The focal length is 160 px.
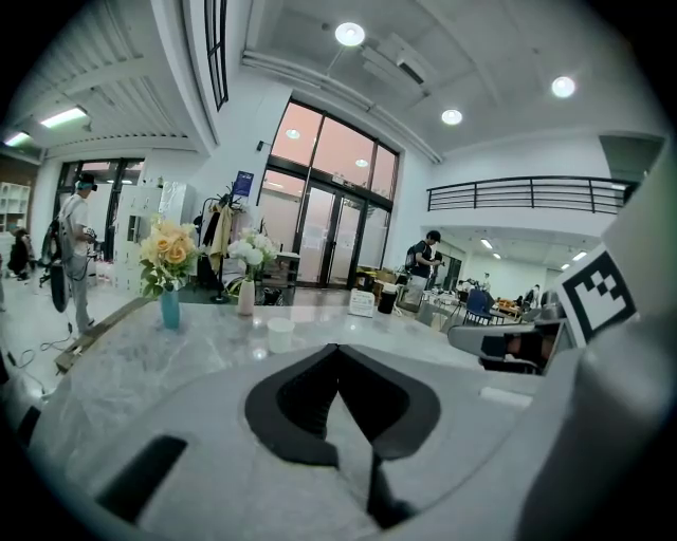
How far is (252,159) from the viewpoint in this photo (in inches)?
97.47

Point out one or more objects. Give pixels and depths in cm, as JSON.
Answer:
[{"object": "cup", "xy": [280, 334], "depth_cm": 35.8}]

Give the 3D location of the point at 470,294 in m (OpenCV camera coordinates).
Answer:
(2.566, 0.565, 2.575)

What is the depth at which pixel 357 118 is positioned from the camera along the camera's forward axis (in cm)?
333.3

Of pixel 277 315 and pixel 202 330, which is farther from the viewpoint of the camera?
pixel 277 315

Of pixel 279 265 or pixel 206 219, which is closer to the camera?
pixel 206 219

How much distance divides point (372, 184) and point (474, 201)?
294.7 cm

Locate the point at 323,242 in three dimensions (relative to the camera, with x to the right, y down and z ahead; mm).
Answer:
(-362, -546, 3754)

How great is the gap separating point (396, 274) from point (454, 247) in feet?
12.082

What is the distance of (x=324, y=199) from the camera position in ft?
11.824

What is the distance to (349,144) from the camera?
367.6 cm

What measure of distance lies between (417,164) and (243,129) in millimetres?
5030

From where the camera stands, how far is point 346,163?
3.711 m

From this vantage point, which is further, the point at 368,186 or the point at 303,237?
the point at 368,186

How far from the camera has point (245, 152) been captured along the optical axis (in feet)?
7.859

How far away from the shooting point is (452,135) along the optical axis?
3385 millimetres

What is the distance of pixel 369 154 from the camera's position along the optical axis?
4.012 m

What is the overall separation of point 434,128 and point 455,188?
6.492 ft
